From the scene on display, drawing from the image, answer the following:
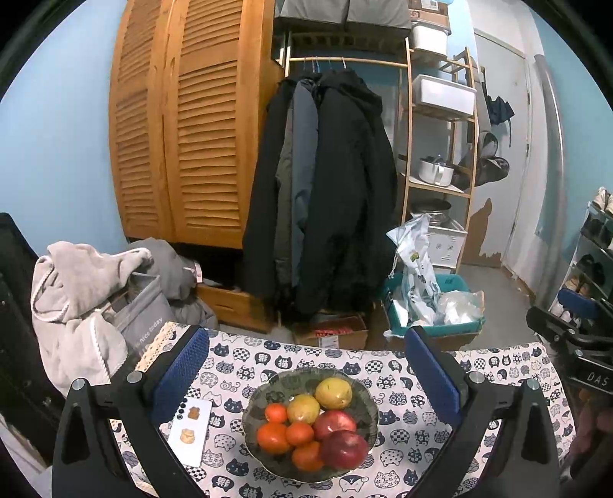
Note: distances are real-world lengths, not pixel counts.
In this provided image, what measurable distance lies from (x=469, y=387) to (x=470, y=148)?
118.9cm

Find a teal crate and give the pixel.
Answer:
(455, 283)

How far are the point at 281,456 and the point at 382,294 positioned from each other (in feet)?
1.972

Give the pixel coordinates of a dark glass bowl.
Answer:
(367, 394)

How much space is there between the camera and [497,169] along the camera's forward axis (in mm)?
662

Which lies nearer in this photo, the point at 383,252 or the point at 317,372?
the point at 317,372

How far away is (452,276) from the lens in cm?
81.6

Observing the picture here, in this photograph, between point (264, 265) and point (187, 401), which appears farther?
point (264, 265)

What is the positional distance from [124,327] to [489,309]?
5.860ft

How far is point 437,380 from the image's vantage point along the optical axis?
70 millimetres

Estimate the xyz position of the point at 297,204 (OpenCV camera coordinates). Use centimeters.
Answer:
(-1.9, -14.8, 63.3)

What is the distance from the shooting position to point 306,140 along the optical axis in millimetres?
589

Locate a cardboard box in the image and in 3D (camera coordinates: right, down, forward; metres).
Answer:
(333, 333), at (0.112, 0.290, 0.877)

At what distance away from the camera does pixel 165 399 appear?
64 mm

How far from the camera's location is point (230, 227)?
799mm

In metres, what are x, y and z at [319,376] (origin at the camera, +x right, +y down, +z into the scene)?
(0.032, 0.255, 0.464)

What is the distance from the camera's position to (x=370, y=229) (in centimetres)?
68.6

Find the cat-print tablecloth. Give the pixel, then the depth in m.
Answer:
(414,433), 0.320 m

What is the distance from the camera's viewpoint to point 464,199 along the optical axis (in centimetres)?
99.7

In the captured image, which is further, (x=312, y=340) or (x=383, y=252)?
(x=312, y=340)

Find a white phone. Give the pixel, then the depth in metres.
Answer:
[191, 428], 0.326 metres

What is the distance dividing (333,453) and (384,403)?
185mm
